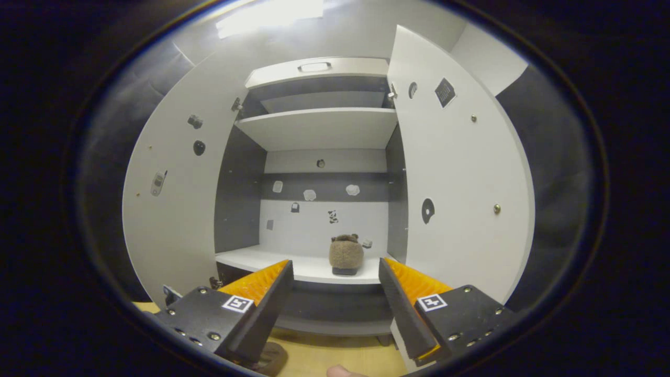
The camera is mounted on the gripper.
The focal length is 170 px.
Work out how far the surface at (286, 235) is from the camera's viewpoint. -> About 59 cm
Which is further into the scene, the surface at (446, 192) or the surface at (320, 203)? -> The surface at (320, 203)
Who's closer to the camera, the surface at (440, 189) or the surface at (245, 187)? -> The surface at (440, 189)
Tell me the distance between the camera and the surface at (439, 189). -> About 20 cm
